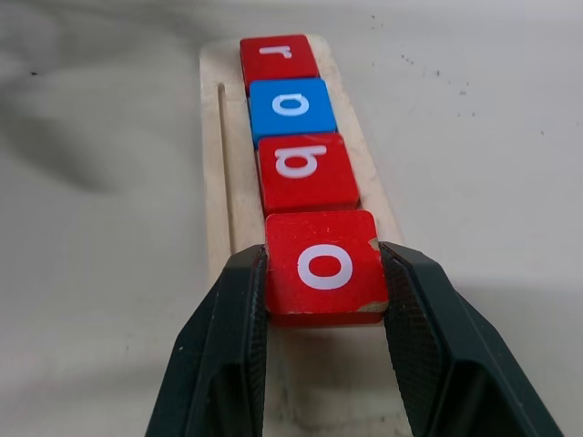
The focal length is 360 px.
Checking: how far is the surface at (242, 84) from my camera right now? 15.2 cm
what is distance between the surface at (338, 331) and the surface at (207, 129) 8.9 cm
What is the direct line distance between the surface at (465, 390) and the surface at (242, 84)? 13.5 cm
